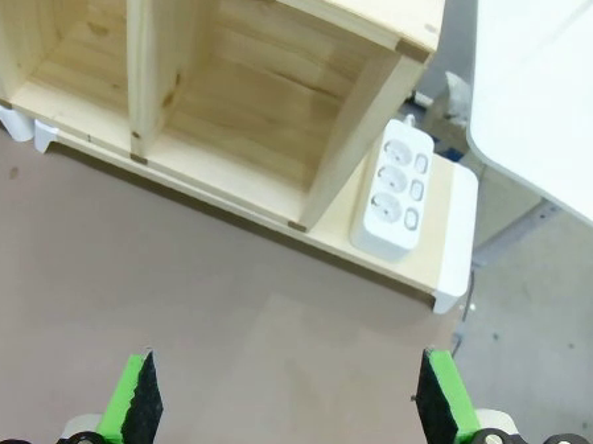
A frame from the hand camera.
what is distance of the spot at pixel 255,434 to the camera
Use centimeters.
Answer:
47.0
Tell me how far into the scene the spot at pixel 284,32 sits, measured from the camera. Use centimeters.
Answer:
52.5
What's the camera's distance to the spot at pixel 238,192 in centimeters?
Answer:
51.2
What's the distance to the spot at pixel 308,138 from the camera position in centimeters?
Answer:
56.5
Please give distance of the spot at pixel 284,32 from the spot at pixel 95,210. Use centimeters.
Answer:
30.2
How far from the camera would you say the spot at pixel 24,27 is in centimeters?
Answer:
44.5
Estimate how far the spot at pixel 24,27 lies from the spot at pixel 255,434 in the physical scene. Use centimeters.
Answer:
51.5
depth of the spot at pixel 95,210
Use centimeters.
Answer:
52.6
